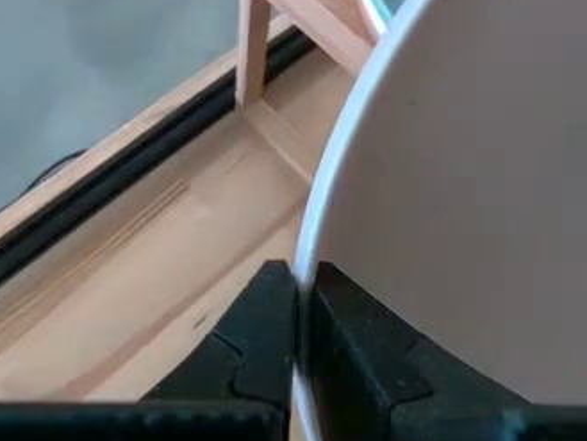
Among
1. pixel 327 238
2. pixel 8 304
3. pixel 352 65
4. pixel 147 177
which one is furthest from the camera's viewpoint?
pixel 147 177

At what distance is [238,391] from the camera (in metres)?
0.061

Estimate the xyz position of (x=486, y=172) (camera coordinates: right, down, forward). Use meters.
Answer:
(0.038, -0.010, 0.118)

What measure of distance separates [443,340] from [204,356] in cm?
7.0

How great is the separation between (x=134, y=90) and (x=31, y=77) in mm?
263

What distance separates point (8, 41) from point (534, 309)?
1.585 metres

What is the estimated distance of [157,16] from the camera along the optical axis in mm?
1498

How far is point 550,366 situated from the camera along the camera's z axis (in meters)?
0.137

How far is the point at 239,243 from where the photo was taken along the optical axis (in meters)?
0.407

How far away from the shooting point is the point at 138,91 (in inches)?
55.21

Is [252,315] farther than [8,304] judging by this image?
No

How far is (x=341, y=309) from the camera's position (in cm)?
8.5

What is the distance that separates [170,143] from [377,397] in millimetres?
375

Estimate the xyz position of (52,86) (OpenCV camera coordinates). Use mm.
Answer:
(-602, -334, 1382)

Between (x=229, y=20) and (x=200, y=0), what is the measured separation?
0.103 metres

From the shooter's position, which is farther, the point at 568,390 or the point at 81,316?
the point at 81,316

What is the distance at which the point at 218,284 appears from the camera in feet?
1.291

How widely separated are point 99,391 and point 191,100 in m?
0.213

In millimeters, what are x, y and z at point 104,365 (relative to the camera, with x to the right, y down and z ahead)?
(-121, 92, 365)

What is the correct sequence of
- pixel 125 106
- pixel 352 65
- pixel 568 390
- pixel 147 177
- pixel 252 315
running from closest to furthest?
pixel 252 315 < pixel 568 390 < pixel 352 65 < pixel 147 177 < pixel 125 106

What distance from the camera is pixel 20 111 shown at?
1.347 m

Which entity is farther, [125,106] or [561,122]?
[125,106]

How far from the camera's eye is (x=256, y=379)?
0.064m
